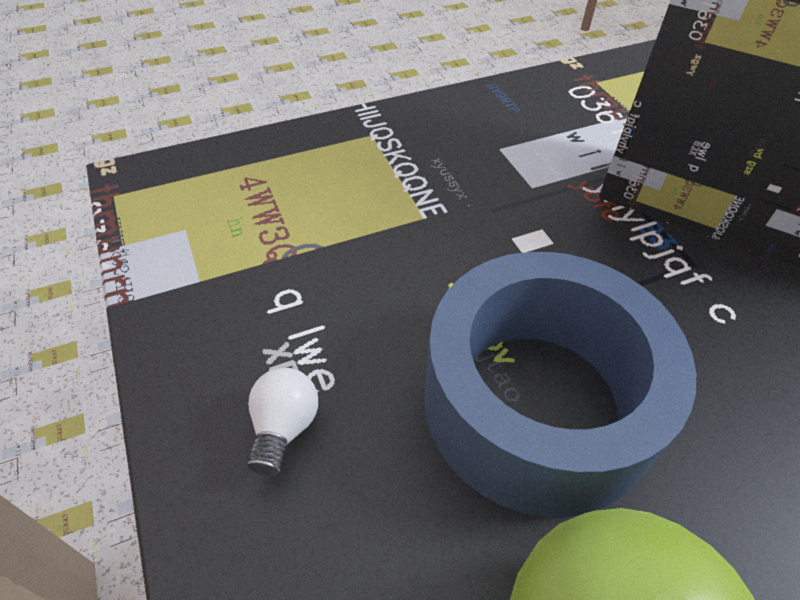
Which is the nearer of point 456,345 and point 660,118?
point 456,345

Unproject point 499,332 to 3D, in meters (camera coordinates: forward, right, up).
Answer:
(0.297, 0.050, -0.016)

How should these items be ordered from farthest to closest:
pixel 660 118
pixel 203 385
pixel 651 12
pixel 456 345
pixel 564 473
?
1. pixel 651 12
2. pixel 660 118
3. pixel 203 385
4. pixel 456 345
5. pixel 564 473

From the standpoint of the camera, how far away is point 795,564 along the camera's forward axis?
0.239 metres

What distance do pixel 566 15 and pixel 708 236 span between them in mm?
1832

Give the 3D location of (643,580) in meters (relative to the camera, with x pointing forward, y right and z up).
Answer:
(0.168, 0.069, -0.080)

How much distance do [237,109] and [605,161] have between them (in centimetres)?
134.9

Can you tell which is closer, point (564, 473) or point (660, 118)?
point (564, 473)

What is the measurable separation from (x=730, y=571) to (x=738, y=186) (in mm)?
225

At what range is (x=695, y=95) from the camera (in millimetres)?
305

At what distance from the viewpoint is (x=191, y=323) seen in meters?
0.310

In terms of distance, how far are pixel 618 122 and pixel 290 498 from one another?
0.347 m

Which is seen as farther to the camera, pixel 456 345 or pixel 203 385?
pixel 203 385

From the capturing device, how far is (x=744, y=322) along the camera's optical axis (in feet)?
1.039

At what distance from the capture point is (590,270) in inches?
10.77

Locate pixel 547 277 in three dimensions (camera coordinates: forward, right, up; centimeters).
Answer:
(27.0, 6.8, 1.0)

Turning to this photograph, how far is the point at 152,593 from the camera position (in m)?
0.228

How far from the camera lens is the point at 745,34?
27.5 centimetres

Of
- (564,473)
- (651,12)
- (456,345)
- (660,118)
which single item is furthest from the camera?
(651,12)

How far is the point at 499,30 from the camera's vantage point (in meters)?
1.849

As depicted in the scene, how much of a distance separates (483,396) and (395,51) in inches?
67.46

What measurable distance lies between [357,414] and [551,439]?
96mm

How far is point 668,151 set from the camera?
0.333m
